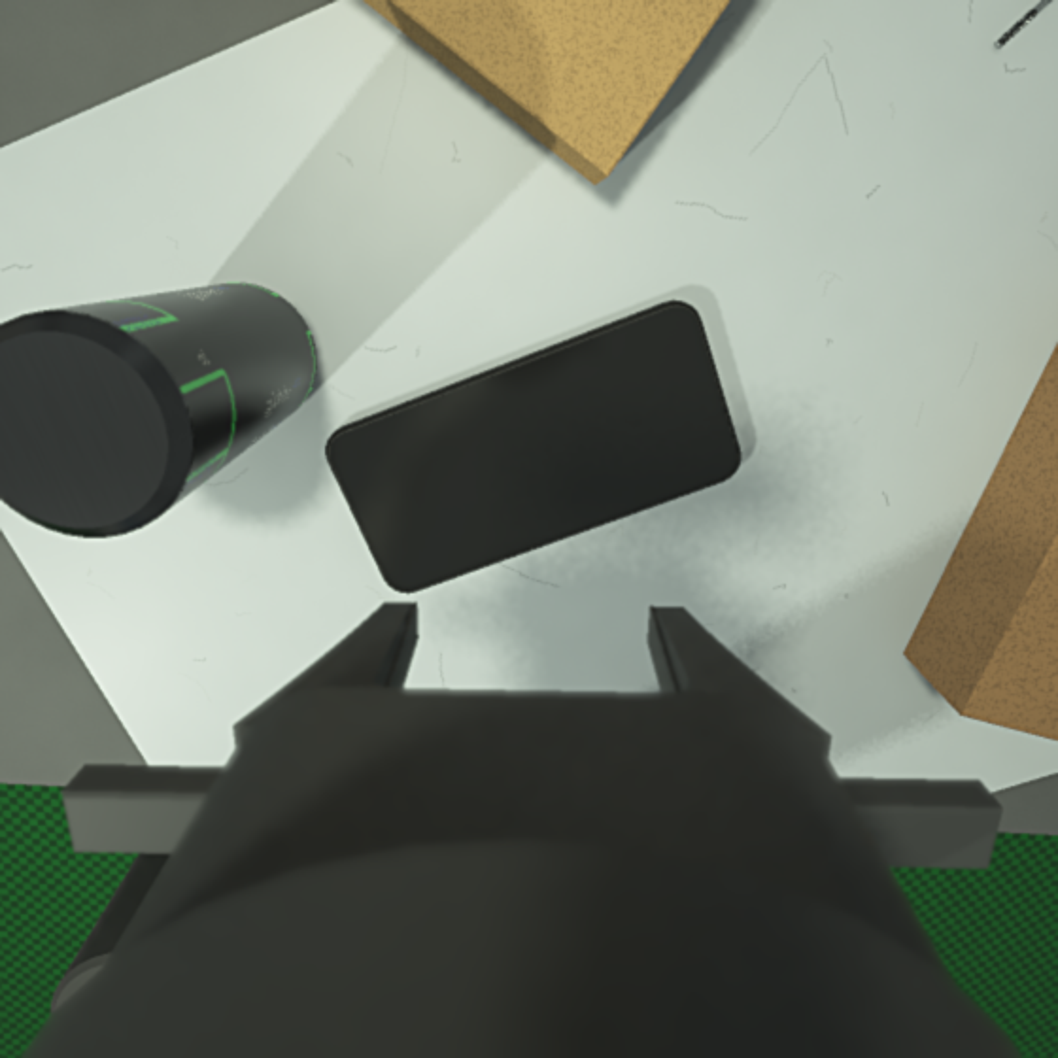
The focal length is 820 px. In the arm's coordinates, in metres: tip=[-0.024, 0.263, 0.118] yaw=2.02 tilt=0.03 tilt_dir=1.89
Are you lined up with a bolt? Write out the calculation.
Bolt: pixel (1021, 23)
Spot straight below the gripper: (523, 414)
Gap right in the picture: about 0.165 m
Gap up in the picture: about 0.133 m
Picture right, in the arm's axes = (cos(yaw), sin(yaw)) = (cos(2.02), sin(2.02)) = (-0.434, 0.901)
Picture up, in the arm's axes = (-sin(yaw), cos(yaw)) = (-0.901, -0.434)
Move = gap right * picture right + gap up * picture up = 0.165 * (-0.434, 0.901) + 0.133 * (-0.901, -0.434) = (-0.191, 0.091) m
New position = tip + move = (-0.024, 0.263) + (-0.191, 0.091) = (-0.215, 0.354) m
Length of the move = sqrt((-0.191)^2 + 0.091^2) = 0.212 m
Lined up (within 0.02 m)? 0.212 >= 0.02, so no
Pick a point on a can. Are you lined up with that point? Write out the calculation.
Can: pixel (142, 401)
Spot straight below the gripper: (523, 414)
Gap right in the picture: about -0.086 m
Gap up in the picture: about 0.029 m
Picture right, in the arm's axes = (cos(yaw), sin(yaw)) = (cos(2.02), sin(2.02)) = (-0.434, 0.901)
Picture up, in the arm's axes = (-sin(yaw), cos(yaw)) = (-0.901, -0.434)
Move = gap right * picture right + gap up * picture up = -0.086 * (-0.434, 0.901) + 0.029 * (-0.901, -0.434) = (0.011, -0.090) m
New position = tip + move = (-0.024, 0.263) + (0.011, -0.090) = (-0.013, 0.173) m
Length of the move = sqrt(0.011^2 + (-0.090)^2) = 0.091 m
Lined up (within 0.02 m)? 0.091 >= 0.02, so no
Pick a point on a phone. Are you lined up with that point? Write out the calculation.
Phone: pixel (539, 448)
Spot straight below the gripper: (523, 414)
Gap right in the picture: about 0.006 m
Gap up in the picture: about -0.013 m
Picture right, in the arm's axes = (cos(yaw), sin(yaw)) = (cos(2.02), sin(2.02)) = (-0.434, 0.901)
Picture up, in the arm's axes = (-sin(yaw), cos(yaw)) = (-0.901, -0.434)
Move = gap right * picture right + gap up * picture up = 0.006 * (-0.434, 0.901) + (-0.013) * (-0.901, -0.434) = (0.009, 0.011) m
New position = tip + move = (-0.024, 0.263) + (0.009, 0.011) = (-0.015, 0.274) m
Length of the move = sqrt(0.009^2 + 0.011^2) = 0.014 m
Lined up (within 0.02 m)? 0.014 < 0.02, so yes
